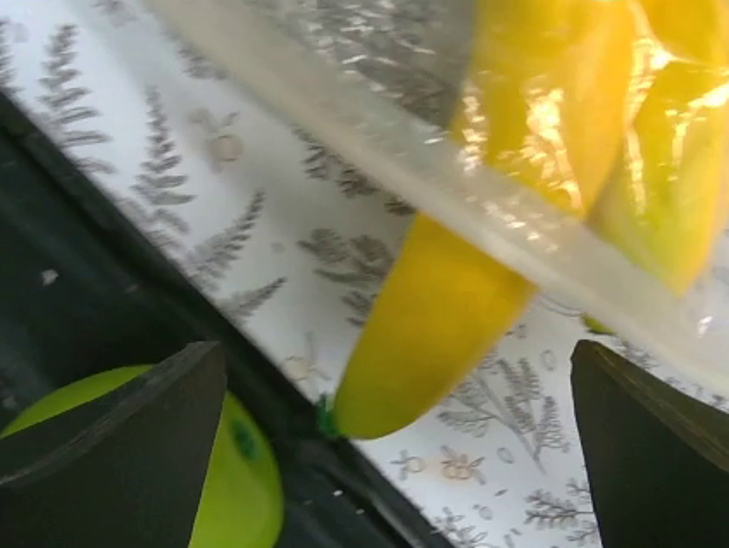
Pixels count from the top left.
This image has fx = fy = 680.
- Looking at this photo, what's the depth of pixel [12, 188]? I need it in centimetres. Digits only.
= 22
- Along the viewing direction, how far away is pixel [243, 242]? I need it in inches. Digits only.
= 8
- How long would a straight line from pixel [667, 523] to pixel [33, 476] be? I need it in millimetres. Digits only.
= 83
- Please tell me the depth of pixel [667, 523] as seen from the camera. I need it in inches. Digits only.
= 4
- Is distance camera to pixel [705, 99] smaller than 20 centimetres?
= yes
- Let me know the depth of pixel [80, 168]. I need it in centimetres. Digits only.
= 21
